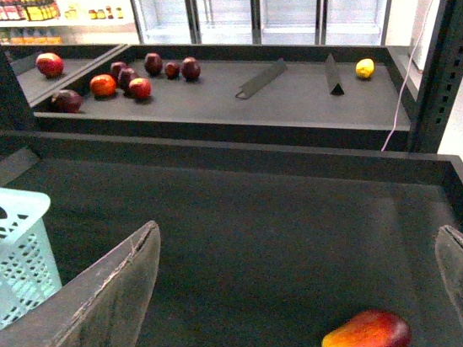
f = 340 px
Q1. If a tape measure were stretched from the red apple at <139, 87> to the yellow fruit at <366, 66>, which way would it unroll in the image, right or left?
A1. right

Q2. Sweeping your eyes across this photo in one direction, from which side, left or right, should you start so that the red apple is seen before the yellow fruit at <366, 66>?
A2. left

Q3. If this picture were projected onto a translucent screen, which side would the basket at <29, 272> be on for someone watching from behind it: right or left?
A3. right

